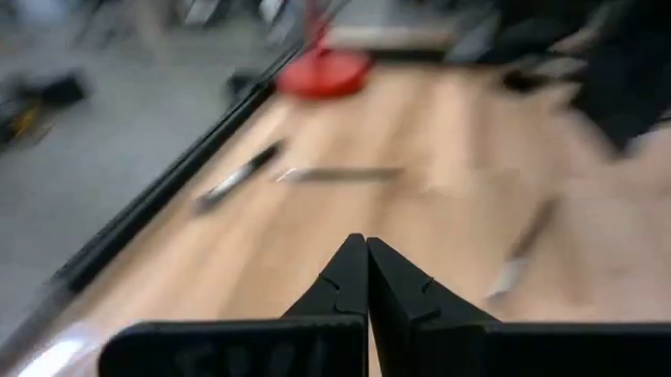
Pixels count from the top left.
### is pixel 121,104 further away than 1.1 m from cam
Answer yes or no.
Yes.

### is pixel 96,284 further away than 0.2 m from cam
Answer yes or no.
Yes.

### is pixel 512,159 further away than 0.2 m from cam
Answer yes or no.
Yes.

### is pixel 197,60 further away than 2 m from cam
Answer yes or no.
Yes.

